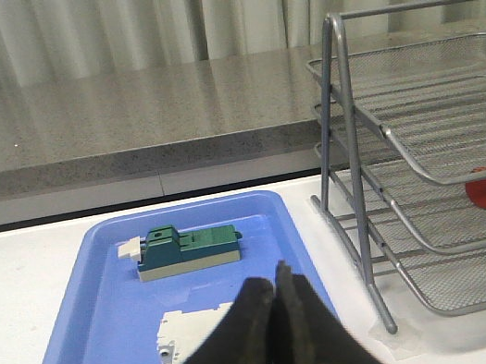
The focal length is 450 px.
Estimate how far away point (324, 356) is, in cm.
7.3
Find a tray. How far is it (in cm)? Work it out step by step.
Pixel: (101, 360)
Endpoints: (48, 345), (296, 231)
Span in pixels = √((296 − 48)² + (345 − 231)²) = 273 px
True span ≈ 28.6 cm
Depth = focal length × true span ÷ span in pixels = 450 × 28.6 ÷ 273 = 47.1 cm
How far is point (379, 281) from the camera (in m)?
0.50
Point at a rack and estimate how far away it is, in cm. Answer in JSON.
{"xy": [424, 119], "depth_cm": 48.8}
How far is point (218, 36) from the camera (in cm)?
115.8
